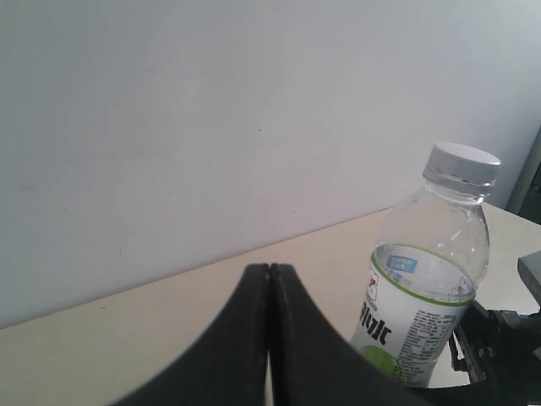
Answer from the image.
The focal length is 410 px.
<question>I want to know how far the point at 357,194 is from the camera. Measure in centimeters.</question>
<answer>Estimated at 68.3 centimeters.</answer>
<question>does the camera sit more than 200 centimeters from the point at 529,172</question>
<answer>No.</answer>
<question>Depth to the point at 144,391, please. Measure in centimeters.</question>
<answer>The point at 144,391 sits about 6.1 centimeters away.</answer>
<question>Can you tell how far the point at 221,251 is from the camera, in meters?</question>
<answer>0.513 meters, roughly.</answer>
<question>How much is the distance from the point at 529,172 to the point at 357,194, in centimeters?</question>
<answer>They're about 94.3 centimeters apart.</answer>
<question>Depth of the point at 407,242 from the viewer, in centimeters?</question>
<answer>About 27.1 centimeters from the camera.</answer>
